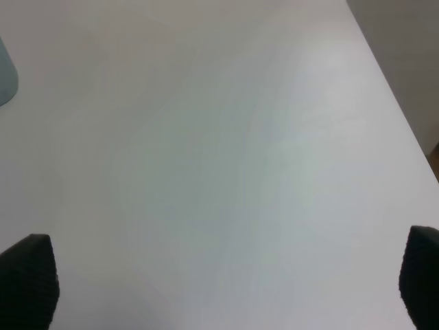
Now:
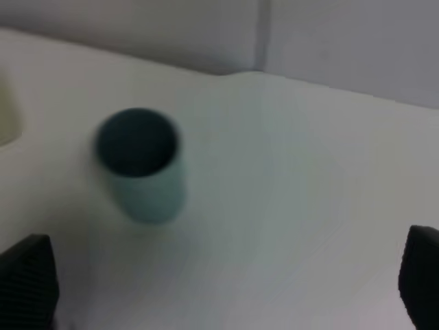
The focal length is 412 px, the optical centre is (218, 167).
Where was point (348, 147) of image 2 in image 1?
[170, 14]
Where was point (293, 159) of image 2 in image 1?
[128, 31]
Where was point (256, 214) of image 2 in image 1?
[105, 70]
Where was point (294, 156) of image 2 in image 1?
[128, 28]
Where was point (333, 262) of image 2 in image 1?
[172, 83]
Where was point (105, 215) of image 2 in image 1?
out of view
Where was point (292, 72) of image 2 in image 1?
out of view
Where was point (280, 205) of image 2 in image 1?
[123, 61]
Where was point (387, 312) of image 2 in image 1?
[217, 100]
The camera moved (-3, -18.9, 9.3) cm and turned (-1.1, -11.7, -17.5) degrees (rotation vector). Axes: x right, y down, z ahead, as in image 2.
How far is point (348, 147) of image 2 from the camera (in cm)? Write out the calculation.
In image 1: (170, 14)
Lens distortion: small
Without the rotation = (170, 14) rotated by (1.1, 11.7, 17.5) degrees = (303, 9)
Parallax in y = 9 - 147 = -138 px
Pixels from centre = 9 - 167 = -158 px
Depth = (focal length * move down - pixels from centre * move ahead) / parallax = (412 * (-18.9) - (-158) * 9.3) / (-138) = (-7786.8 - (-1469.4)) / (-138) = -6317.4 / (-138) = 45.8 cm
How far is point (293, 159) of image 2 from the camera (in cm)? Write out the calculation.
In image 1: (128, 31)
Lens distortion: small
Without the rotation = (128, 31) rotated by (1.1, 11.7, 17.5) degrees = (258, 16)
Parallax in y = 16 - 159 = -143 px
Pixels from centre = 16 - 167 = -151 px
Depth = (focal length * move down - pixels from centre * move ahead) / parallax = (412 * (-18.9) - (-151) * 9.3) / (-143) = (-7786.8 - (-1404.3)) / (-143) = -6382.5 / (-143) = 44.6 cm
